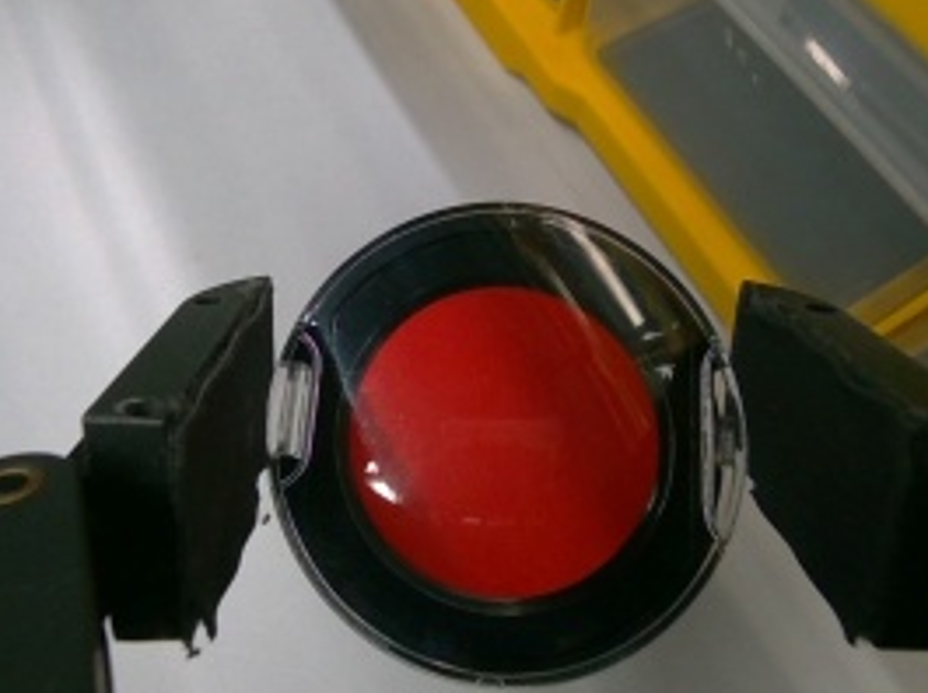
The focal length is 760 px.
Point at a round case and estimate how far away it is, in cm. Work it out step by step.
Position in the image: (499, 439)
Edge pixels: (271, 442), (744, 442)
Size in the image = 744 − 271 = 473 px
Physical size ≈ 5.1 cm
Distance = focal length × physical size / size in the image = 760 × 5.1 / 473 = 8.2 cm
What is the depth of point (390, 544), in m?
0.081
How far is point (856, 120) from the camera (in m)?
0.135
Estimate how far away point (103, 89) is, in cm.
25.7
